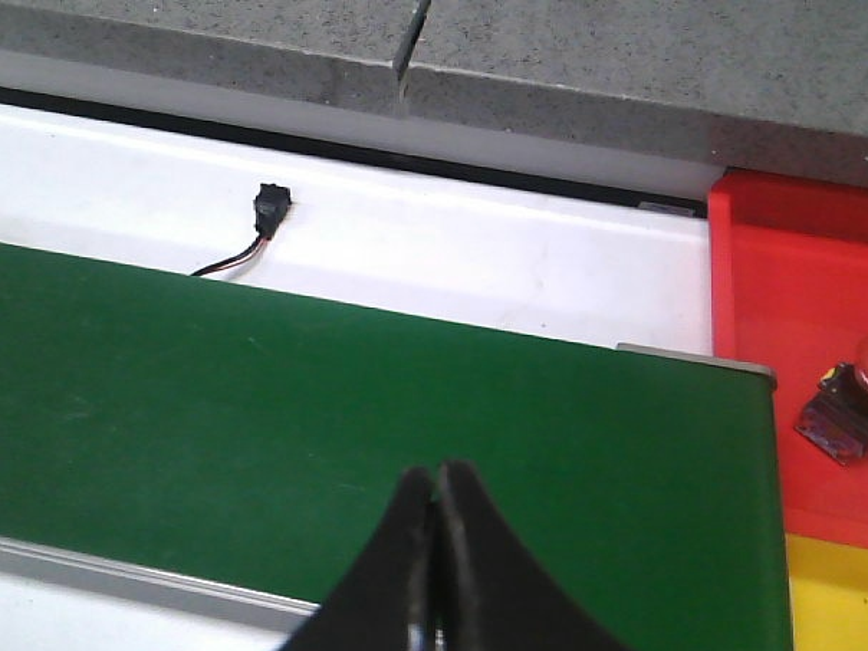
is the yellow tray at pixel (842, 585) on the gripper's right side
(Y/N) Y
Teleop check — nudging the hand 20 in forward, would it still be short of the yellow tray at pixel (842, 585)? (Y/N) N
